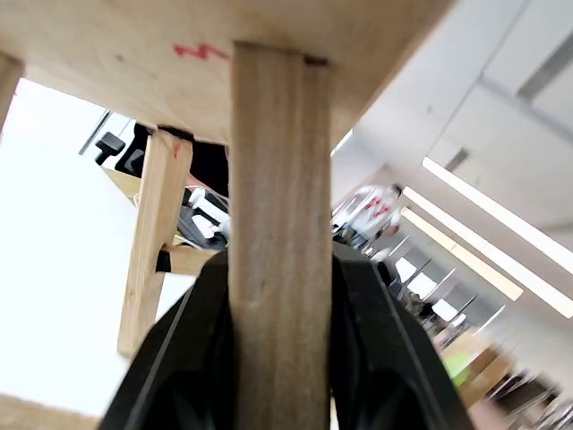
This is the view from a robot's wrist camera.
What's the camera depth reading for point 164,233?
Options: 41.3 cm | 4.7 cm | 20.0 cm | 9.7 cm
20.0 cm
Which is nearer to the camera, would you say: point 183,21 or point 58,268?
Options: point 58,268 | point 183,21
point 183,21
If I'm looking through this camera, how far away is point 101,56?
Options: 2.2 cm | 4.5 cm | 9.0 cm
9.0 cm
which one closer to camera, point 277,218 or point 164,257?
Options: point 164,257 | point 277,218
point 277,218
How much is the distance from point 164,233 to point 101,56?
Options: 5.9 cm | 12.8 cm | 8.7 cm | 18.9 cm
12.8 cm
Tell me the distance between the camera and point 145,71.
Options: 9.2 cm | 19.5 cm | 2.1 cm | 4.4 cm
9.2 cm
What's the 3D distance point 277,218 to point 145,71?
Options: 7.4 cm | 14.3 cm
7.4 cm
